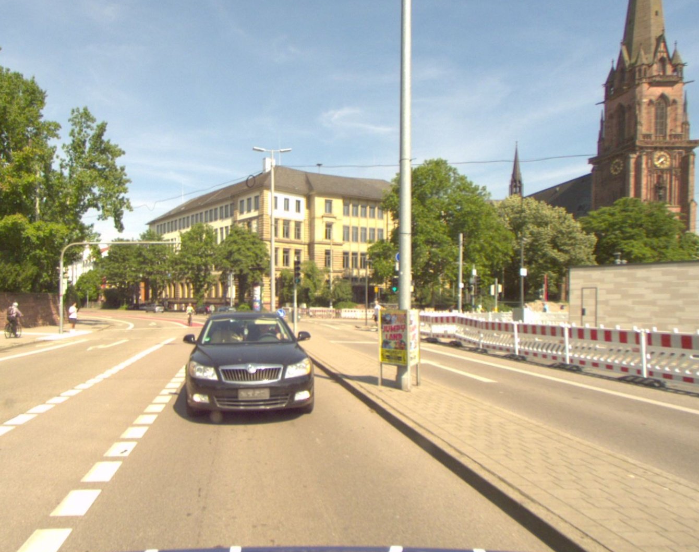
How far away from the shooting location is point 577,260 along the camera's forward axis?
237 ft

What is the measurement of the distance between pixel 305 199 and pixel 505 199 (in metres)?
28.3

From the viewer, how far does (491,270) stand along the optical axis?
67842 millimetres

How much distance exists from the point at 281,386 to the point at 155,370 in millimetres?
6720

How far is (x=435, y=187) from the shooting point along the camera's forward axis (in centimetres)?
6562

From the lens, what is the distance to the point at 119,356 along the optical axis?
14173mm

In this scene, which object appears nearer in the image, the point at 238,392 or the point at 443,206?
the point at 238,392

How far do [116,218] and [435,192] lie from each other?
47.6 metres

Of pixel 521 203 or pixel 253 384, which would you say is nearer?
pixel 253 384

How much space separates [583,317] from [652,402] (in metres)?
9.59

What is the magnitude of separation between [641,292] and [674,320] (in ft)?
3.81

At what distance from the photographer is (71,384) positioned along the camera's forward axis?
9.10 m

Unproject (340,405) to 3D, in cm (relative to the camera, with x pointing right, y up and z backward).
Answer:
(-22, -208, -772)

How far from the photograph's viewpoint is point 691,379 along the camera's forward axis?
493 inches

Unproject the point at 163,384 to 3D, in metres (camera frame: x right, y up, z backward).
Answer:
(-4.00, -2.29, -9.36)

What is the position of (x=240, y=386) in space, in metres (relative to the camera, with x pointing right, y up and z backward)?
(-1.39, -1.37, -5.69)

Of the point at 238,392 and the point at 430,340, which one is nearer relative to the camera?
the point at 238,392

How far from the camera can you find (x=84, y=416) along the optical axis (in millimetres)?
6440

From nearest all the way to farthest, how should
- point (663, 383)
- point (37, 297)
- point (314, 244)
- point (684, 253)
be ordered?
1. point (663, 383)
2. point (37, 297)
3. point (314, 244)
4. point (684, 253)

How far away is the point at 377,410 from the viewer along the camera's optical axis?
6.88 meters

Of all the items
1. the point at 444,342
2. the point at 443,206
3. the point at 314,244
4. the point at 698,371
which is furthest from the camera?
the point at 314,244

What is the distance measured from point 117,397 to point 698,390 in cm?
1042

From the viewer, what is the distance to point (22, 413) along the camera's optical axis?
6.51 meters
